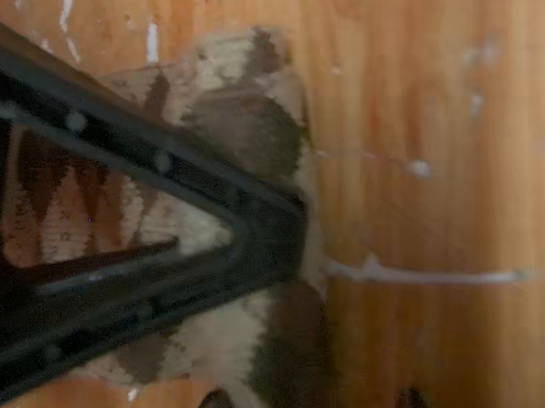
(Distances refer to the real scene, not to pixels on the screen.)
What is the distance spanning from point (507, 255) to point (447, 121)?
0.027 meters

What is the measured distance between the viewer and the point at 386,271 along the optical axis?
9.8cm

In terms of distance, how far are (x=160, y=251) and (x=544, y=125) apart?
8.0cm

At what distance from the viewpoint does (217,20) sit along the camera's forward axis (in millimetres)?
115

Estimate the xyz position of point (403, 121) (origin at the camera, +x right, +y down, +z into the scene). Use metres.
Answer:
(0.028, -0.017, 0.090)

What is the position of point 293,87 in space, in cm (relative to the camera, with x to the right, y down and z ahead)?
(0.5, -2.5, 9.7)

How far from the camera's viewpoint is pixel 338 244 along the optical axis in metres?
0.103

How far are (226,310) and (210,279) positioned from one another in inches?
0.46

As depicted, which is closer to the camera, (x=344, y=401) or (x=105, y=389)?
(x=344, y=401)

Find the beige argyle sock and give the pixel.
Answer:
(247,129)

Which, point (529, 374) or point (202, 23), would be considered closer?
point (529, 374)

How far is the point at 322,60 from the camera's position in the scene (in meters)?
0.099

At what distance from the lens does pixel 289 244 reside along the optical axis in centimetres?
9.2

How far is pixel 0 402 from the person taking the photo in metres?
0.073

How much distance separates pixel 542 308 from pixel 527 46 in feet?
0.149

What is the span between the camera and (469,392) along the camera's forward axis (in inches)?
3.59

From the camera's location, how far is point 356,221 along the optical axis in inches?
3.94

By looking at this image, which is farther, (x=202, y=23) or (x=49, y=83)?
(x=202, y=23)
